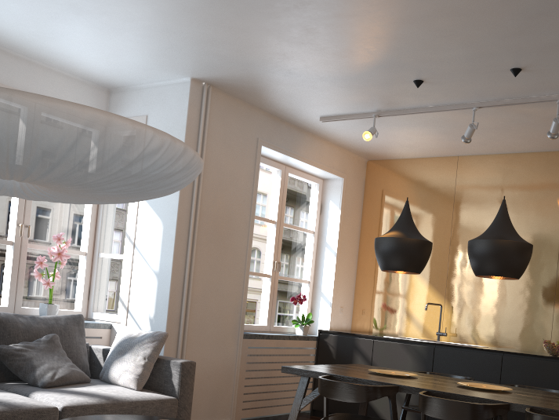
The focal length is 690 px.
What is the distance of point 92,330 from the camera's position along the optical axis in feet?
18.1

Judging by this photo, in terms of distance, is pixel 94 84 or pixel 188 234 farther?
pixel 94 84

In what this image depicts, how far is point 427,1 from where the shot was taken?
3.87 metres

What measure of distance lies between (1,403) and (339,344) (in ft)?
12.5

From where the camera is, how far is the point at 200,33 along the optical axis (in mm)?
4650

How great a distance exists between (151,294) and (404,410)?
2.20 meters

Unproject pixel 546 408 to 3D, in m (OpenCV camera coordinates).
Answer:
(1.45, 1.07, 3.65)

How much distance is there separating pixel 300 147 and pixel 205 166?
1.37 metres

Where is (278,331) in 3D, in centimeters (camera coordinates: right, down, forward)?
(-1, 122, 687)

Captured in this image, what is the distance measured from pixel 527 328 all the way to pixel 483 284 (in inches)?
23.9

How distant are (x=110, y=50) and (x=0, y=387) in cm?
246

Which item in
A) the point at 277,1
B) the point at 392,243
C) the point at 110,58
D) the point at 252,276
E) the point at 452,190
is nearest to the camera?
the point at 277,1

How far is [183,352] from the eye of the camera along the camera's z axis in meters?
5.41

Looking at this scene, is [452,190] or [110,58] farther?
[452,190]

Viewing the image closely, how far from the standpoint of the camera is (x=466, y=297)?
6873 mm

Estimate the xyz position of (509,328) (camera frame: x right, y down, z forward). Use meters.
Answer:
(2.21, 1.13, 6.57)

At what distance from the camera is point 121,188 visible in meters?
2.63

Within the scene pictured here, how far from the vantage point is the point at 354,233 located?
7619 millimetres

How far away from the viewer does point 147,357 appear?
4670mm

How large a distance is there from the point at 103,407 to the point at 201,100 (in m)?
2.63

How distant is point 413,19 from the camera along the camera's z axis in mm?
4109

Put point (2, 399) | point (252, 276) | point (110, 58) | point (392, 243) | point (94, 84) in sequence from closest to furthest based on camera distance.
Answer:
1. point (2, 399)
2. point (392, 243)
3. point (110, 58)
4. point (94, 84)
5. point (252, 276)
